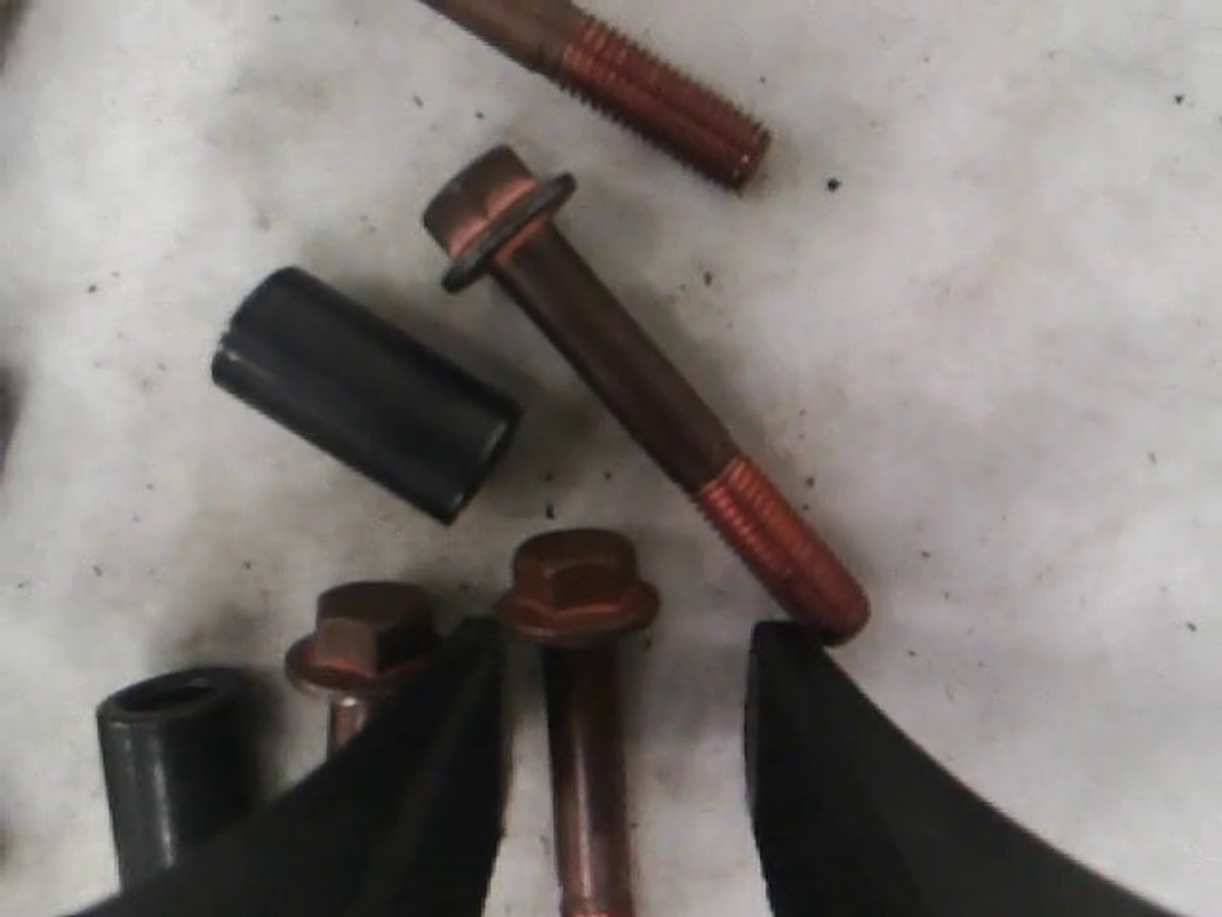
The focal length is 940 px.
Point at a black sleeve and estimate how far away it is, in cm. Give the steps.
Position in the image: (363, 392)
Edge pixels: (235, 312), (493, 471)
Apparent span = sqrt((493 - 235)^2 + (471 - 312)^2) = 303 px
Physical span ≈ 3.5 cm
Distance = focal length * physical span / apparent span = 940 * 3.5 / 303 = 10.9 cm
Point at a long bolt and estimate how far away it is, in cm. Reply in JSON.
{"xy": [640, 392], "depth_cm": 11.5}
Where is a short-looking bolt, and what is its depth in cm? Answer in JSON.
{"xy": [363, 640], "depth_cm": 11.3}
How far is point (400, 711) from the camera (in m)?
0.090
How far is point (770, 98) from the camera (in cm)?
12.1
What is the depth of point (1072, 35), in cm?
11.9
